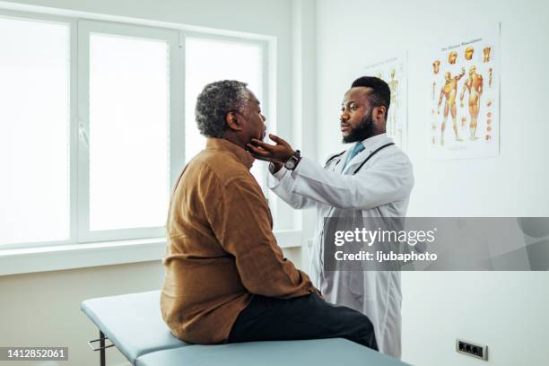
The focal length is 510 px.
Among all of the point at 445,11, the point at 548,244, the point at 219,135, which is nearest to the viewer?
the point at 219,135

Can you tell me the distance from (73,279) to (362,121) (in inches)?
72.9

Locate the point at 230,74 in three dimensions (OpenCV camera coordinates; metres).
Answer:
(-0.30, -0.76, 3.57)

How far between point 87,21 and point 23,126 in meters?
0.71

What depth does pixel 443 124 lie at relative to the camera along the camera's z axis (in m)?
2.55

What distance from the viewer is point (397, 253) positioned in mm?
2029

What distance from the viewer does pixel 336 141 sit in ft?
11.0

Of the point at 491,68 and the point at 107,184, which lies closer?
the point at 491,68

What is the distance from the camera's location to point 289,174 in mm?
1834

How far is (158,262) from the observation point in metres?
3.09

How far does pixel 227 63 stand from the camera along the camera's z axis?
3545 mm

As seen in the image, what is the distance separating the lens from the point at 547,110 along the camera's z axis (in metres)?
2.06

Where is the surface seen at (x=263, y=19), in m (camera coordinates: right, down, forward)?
(-0.08, -1.12, 3.48)

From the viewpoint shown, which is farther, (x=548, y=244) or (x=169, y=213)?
(x=548, y=244)

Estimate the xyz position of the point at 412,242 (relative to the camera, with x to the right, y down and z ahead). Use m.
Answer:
(0.72, 0.31, 2.66)

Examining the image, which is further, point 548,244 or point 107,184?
point 107,184

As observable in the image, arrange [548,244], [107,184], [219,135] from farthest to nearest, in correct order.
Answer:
[107,184], [548,244], [219,135]

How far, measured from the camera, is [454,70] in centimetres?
248

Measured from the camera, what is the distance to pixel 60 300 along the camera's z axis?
9.23 feet

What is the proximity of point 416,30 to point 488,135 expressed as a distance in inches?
29.6

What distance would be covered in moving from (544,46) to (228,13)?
6.47 feet

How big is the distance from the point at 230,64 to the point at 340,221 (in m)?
1.91

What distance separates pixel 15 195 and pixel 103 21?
113 cm
